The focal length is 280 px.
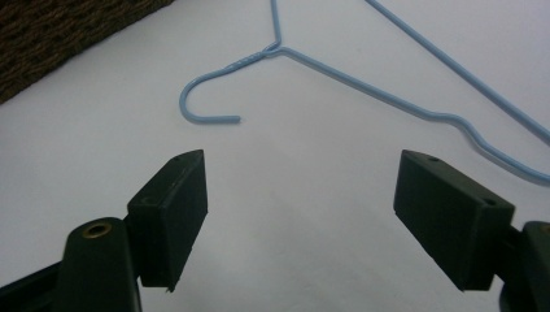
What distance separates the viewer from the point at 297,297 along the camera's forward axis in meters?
0.153

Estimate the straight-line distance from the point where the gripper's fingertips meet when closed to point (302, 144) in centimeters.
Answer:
8.7

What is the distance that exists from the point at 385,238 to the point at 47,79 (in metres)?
0.313

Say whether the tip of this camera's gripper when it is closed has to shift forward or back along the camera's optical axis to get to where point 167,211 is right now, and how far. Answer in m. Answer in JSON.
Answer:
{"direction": "back", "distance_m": 0.047}

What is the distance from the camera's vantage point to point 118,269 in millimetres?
53

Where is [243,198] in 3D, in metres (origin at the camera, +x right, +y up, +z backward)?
(-0.020, -0.028, -0.183)

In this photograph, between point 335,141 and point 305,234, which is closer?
point 305,234

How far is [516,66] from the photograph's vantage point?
21.1 cm

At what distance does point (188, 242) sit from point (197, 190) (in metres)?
0.017

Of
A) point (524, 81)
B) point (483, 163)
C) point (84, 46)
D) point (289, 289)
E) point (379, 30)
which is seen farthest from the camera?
point (84, 46)

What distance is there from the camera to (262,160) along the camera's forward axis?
195 millimetres

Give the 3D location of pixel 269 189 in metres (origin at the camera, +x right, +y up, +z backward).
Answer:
(-0.003, -0.022, -0.185)

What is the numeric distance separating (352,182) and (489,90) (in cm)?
12.6

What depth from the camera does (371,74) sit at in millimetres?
222

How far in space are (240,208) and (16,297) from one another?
127 mm

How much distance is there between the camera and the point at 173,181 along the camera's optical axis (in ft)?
0.248

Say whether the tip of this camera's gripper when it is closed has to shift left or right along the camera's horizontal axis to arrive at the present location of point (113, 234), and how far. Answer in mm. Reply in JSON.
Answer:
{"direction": "left", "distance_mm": 45}

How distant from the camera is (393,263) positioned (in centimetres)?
15.6

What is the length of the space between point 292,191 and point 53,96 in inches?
9.00

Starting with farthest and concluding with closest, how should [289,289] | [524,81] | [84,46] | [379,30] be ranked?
[84,46], [379,30], [524,81], [289,289]

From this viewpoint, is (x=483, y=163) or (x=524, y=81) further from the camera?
(x=524, y=81)

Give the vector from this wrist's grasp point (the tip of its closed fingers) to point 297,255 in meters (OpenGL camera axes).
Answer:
(0.005, -0.051, -0.051)

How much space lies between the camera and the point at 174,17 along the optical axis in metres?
0.284

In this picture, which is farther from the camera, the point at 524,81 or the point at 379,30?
the point at 379,30

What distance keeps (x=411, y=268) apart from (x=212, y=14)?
275mm

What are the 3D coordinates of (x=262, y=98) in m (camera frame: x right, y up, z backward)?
(-0.009, 0.045, -0.222)

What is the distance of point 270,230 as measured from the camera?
6.76 inches
